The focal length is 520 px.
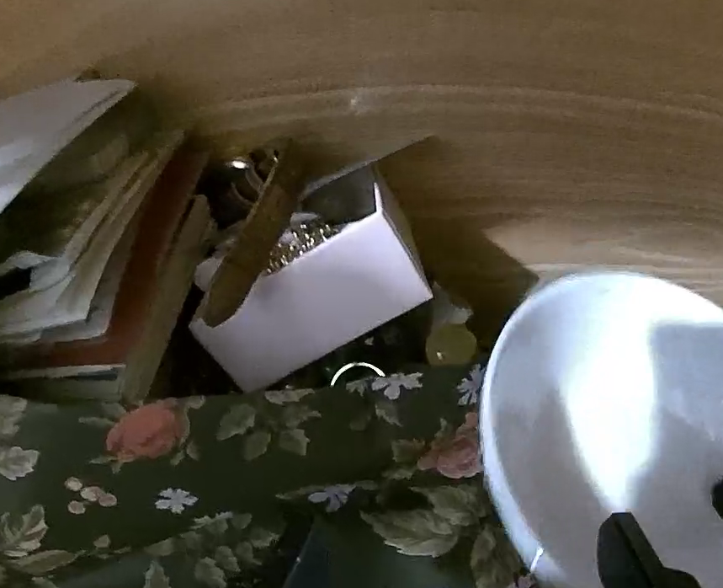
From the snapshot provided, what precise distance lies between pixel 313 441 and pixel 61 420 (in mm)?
70

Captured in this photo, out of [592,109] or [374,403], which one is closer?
[374,403]

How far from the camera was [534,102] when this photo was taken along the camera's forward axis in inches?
7.21

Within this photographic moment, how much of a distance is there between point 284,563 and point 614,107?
0.638 feet

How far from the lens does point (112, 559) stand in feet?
0.55

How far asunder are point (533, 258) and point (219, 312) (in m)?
0.15

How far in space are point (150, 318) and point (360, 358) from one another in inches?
2.74

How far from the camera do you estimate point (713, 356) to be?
0.18 meters

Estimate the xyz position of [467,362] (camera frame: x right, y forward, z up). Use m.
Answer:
(0.036, 0.171, -0.023)

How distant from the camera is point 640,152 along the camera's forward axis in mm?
191

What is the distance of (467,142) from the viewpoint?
197 mm

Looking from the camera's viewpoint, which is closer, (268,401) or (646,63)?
(268,401)

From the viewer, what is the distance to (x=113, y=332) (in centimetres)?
12.7

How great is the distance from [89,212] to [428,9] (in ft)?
0.41

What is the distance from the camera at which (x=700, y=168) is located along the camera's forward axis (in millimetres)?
192

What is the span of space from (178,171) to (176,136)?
1.8cm

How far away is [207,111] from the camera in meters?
0.19

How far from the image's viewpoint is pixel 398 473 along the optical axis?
195 mm

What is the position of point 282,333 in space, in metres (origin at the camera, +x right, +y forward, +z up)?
(-0.024, 0.156, -0.011)

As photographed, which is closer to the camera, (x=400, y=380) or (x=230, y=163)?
(x=400, y=380)

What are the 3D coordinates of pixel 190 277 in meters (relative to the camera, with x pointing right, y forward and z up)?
(-0.058, 0.170, 0.007)
